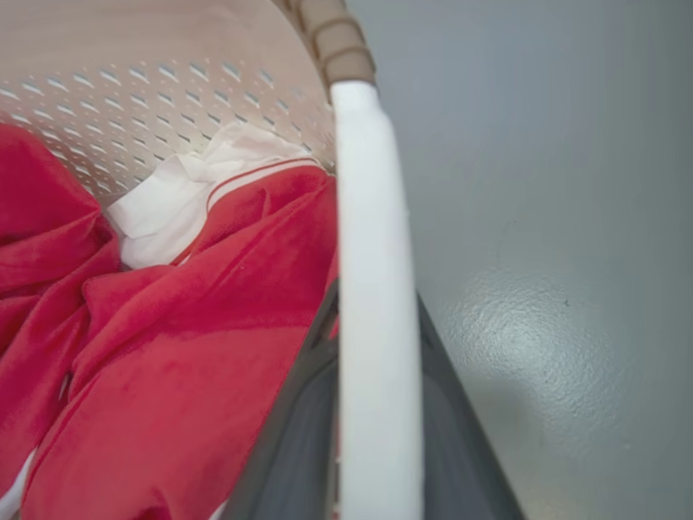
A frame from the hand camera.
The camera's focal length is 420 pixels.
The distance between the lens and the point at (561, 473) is 0.17 metres.
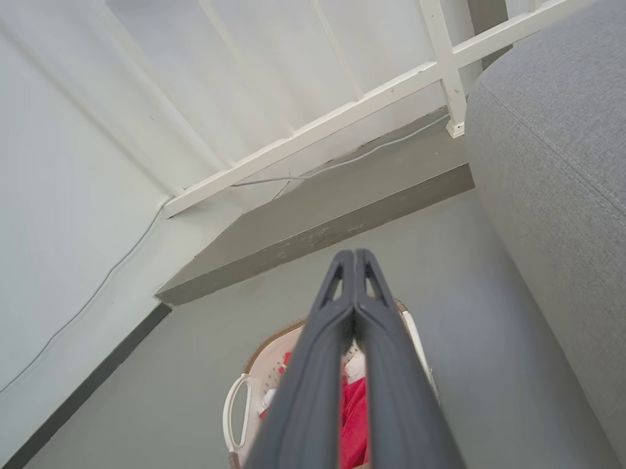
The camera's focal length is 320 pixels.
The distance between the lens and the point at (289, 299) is 0.79 metres.
